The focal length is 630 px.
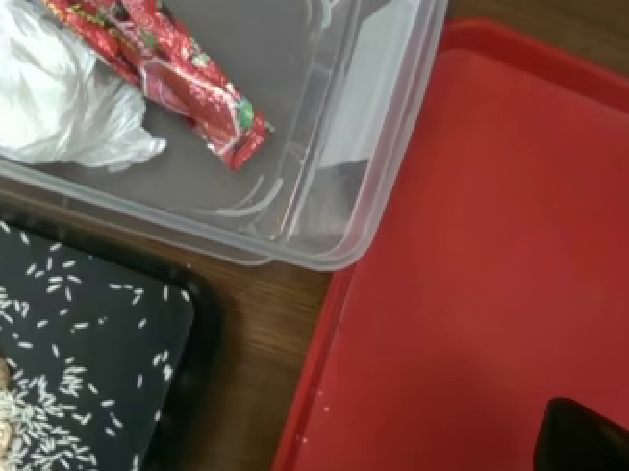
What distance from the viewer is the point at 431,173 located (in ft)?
1.19

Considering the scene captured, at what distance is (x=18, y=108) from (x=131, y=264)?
0.312ft

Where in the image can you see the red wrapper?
[162,47]

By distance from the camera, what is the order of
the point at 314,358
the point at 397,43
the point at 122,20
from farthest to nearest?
the point at 314,358 → the point at 122,20 → the point at 397,43

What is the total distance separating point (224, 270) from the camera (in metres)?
0.33

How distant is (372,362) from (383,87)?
15.5 centimetres

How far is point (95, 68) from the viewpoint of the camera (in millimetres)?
283

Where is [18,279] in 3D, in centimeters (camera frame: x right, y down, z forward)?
(-14.8, 2.2, 29.7)

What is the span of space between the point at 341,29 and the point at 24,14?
16.7 centimetres

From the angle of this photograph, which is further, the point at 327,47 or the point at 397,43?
the point at 327,47

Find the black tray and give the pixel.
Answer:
(104, 366)

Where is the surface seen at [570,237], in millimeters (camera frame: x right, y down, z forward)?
(148, 1, 386)

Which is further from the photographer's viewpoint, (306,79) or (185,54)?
(306,79)

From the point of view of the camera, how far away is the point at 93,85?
28.1cm

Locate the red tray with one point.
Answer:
(528,287)

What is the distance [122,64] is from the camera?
288 mm

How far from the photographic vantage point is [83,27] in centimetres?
28.1

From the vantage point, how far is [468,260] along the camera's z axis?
0.37 m

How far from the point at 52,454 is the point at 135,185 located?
14.0 centimetres

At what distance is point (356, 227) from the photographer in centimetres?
24.3
